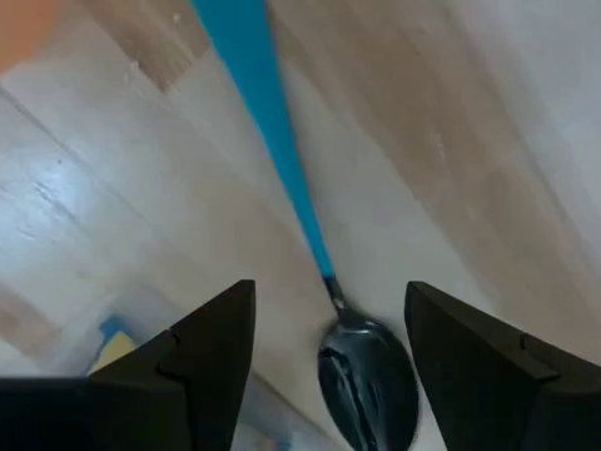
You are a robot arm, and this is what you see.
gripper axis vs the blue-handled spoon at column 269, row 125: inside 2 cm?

nope

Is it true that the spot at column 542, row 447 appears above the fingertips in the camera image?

nope

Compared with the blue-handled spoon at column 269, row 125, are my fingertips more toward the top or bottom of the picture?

bottom

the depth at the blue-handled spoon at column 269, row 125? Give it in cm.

~12.9 cm

